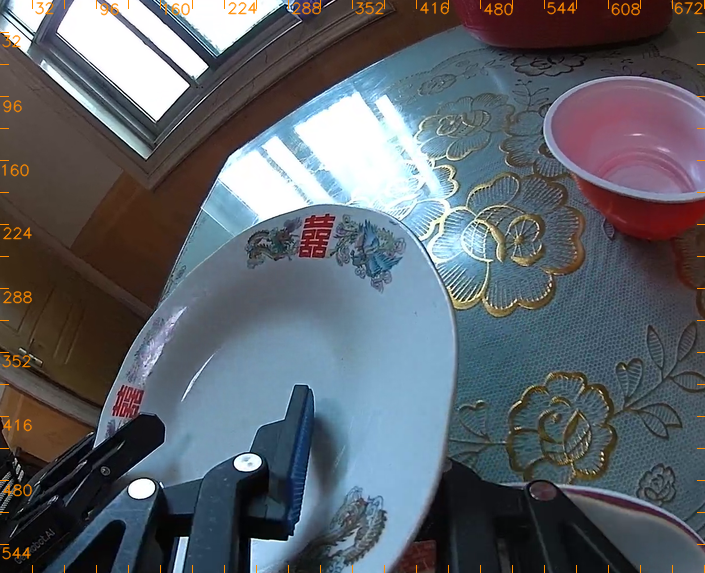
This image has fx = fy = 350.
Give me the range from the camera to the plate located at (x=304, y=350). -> 14.6 cm.
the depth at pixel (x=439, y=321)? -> 8.9 cm.
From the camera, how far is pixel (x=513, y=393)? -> 15.1 cm.
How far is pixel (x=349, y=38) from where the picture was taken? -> 100.2 cm.
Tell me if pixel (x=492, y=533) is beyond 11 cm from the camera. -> Nope.
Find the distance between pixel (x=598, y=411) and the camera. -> 12.1 cm.
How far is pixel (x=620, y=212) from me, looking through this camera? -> 13.2 cm.
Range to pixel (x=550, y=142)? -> 14.9 cm.
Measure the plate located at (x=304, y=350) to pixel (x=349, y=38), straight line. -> 124.1 cm.
